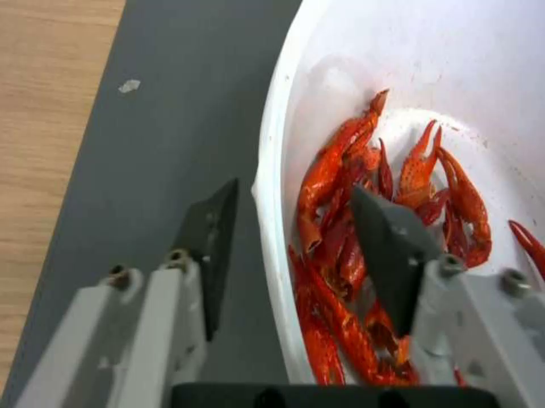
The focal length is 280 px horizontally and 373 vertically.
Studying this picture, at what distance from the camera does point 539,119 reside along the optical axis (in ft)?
0.538

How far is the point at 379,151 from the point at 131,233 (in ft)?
0.539

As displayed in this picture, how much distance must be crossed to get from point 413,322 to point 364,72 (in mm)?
120

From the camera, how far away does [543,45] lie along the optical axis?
152 mm

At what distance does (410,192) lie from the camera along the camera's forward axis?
0.563ft

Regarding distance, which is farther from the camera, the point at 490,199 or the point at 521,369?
the point at 490,199

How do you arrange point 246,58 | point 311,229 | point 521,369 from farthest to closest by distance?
point 246,58 > point 311,229 > point 521,369

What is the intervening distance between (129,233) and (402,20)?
7.39 inches

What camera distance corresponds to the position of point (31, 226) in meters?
0.171

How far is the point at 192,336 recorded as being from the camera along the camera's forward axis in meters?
0.083

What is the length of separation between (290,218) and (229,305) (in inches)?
2.10

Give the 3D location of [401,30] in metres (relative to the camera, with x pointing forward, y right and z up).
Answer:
(0.157, 0.075, 0.076)

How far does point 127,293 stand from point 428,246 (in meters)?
0.092

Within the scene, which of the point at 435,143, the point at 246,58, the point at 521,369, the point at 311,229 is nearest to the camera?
the point at 521,369

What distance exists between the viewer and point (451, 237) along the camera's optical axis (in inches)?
6.37

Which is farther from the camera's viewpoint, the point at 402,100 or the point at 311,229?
the point at 402,100

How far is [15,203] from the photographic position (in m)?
0.175

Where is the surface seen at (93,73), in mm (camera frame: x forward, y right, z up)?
(210, -135, 77)

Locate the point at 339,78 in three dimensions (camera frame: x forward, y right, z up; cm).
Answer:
(15.9, 4.0, 5.6)

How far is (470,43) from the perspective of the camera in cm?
16.2

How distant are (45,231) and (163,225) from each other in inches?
2.82

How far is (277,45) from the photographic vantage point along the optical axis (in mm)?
231
